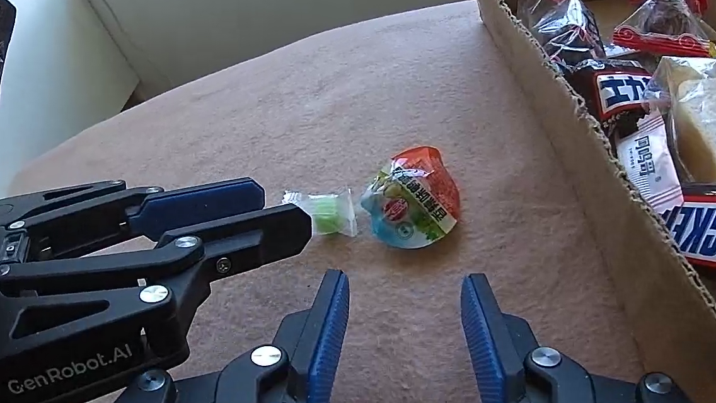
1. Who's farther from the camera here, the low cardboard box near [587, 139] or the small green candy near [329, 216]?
the small green candy
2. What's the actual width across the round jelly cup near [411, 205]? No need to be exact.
4 centimetres
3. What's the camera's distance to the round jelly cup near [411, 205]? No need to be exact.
15 centimetres
